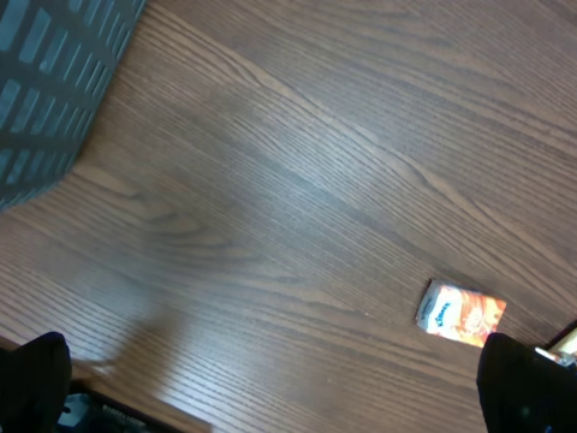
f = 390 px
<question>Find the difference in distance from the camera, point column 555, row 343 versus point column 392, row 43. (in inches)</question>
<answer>2.7 in</answer>
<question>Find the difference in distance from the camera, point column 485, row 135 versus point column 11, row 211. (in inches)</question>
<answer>2.3 in</answer>
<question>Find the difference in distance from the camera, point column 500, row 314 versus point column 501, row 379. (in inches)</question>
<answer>13.0 in</answer>
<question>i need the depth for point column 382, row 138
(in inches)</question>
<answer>15.6 in</answer>
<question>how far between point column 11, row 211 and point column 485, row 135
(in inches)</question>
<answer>18.7 in</answer>
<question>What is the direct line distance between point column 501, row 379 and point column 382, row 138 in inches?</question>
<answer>13.3 in</answer>
